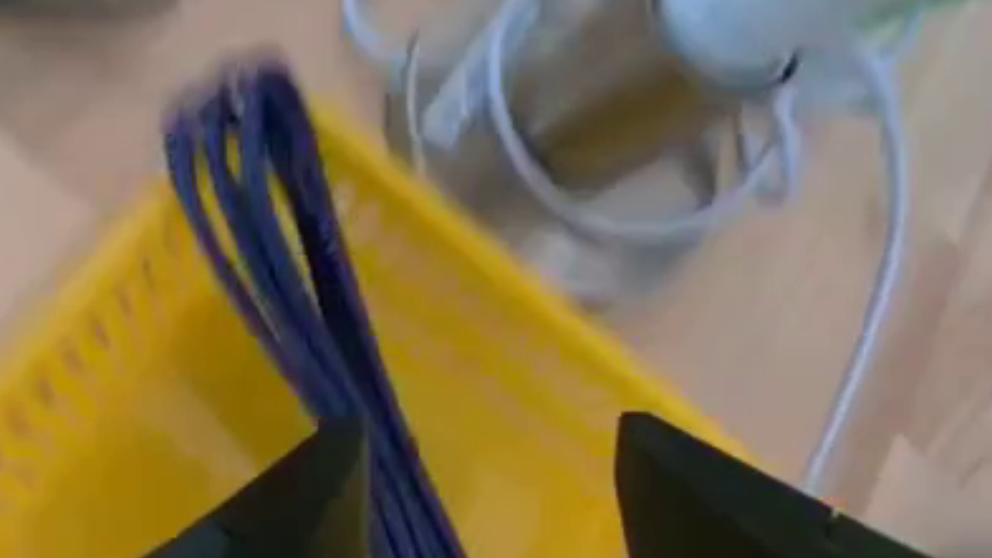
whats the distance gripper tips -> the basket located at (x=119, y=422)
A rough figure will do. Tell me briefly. 11 cm.
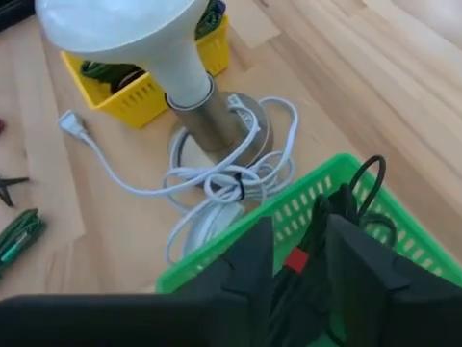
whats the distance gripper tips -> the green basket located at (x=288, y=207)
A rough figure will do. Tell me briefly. 11 cm.
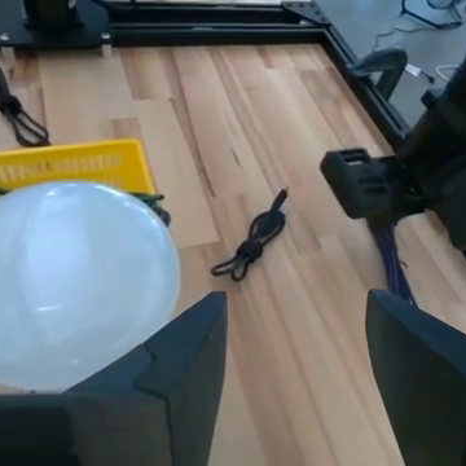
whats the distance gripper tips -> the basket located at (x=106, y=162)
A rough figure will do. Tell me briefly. 31 cm.
